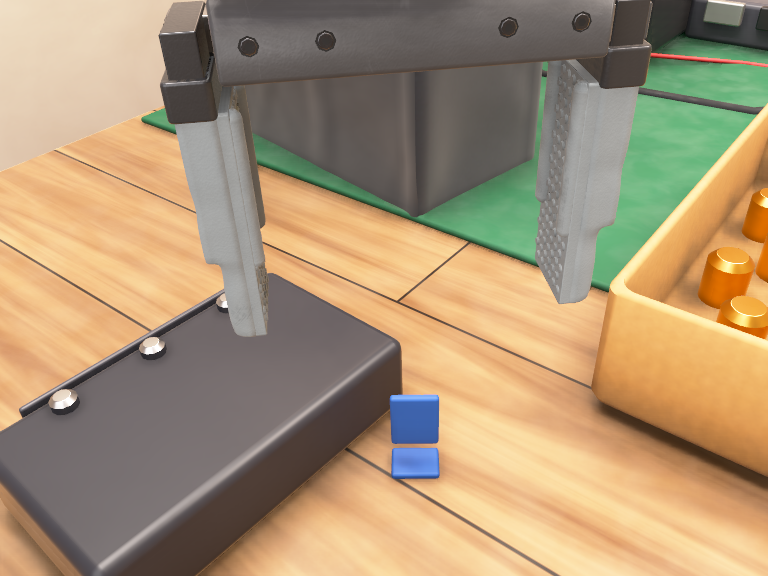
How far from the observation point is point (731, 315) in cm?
46.5

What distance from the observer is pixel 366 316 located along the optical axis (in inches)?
22.04

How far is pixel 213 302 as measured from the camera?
1.617 ft

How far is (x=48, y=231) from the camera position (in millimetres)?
681

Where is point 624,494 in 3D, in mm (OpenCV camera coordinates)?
(140, 120, 418)

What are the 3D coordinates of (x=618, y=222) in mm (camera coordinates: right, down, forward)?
(210, -59, 643)

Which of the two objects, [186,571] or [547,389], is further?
[547,389]

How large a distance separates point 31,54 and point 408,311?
1.420 metres

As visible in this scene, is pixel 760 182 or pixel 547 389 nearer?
pixel 547 389

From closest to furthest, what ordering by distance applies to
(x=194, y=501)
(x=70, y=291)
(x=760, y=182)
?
(x=194, y=501), (x=70, y=291), (x=760, y=182)

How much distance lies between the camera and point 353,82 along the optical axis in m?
0.654

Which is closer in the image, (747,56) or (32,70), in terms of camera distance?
(747,56)

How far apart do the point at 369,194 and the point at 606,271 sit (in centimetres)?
24.1

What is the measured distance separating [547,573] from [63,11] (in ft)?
5.501

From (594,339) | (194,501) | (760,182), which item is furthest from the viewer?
(760,182)

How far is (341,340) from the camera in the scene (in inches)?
17.83

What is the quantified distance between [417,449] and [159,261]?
31.4 centimetres

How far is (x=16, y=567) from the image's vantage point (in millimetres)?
393

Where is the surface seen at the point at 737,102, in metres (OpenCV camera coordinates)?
(0.419, -0.220, 0.851)

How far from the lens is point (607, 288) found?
569 millimetres

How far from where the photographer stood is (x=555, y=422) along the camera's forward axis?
464 millimetres

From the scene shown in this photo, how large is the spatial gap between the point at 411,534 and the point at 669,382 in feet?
0.571

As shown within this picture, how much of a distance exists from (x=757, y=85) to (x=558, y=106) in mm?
815
